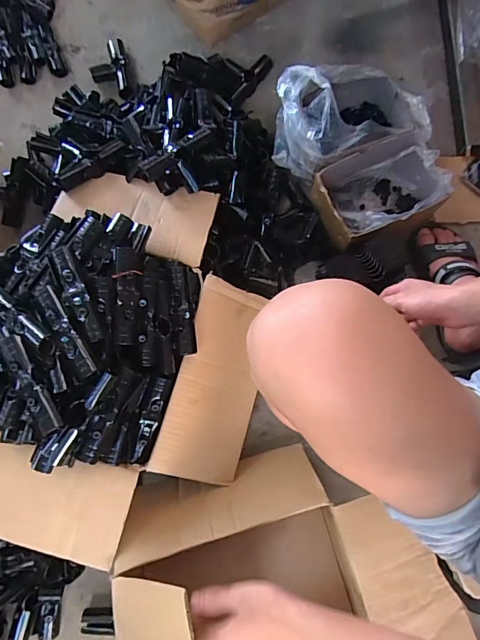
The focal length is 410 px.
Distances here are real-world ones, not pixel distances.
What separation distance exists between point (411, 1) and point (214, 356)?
91.9 centimetres

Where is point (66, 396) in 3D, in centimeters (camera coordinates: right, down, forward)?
(-21.6, 9.6, 51.2)

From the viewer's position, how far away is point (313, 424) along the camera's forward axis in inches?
12.55

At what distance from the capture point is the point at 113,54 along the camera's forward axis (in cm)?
91.9

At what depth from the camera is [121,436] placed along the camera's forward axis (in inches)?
22.66

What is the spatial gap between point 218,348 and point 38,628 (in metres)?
0.516

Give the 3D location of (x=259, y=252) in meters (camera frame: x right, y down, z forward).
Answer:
(0.035, -0.119, 0.720)

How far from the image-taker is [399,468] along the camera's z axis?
328 millimetres

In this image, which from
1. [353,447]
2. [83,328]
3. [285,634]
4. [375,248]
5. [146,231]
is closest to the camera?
[353,447]

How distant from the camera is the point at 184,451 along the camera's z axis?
60.3cm

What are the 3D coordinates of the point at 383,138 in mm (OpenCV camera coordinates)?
(255, -321, 726)

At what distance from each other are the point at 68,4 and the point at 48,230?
75.0 cm

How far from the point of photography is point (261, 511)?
57.2 centimetres

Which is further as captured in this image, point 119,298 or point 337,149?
point 337,149

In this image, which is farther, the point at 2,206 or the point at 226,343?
the point at 2,206

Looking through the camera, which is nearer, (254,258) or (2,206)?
(254,258)

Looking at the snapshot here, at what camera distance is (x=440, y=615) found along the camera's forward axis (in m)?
0.538

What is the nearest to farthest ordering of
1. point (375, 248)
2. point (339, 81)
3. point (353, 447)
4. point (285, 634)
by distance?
1. point (353, 447)
2. point (285, 634)
3. point (375, 248)
4. point (339, 81)

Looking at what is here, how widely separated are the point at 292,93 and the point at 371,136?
0.162 meters

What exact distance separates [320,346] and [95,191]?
55.4 centimetres

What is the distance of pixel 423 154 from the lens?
0.706 meters

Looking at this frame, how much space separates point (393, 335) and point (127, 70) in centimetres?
90.4

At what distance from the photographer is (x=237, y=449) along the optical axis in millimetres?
652
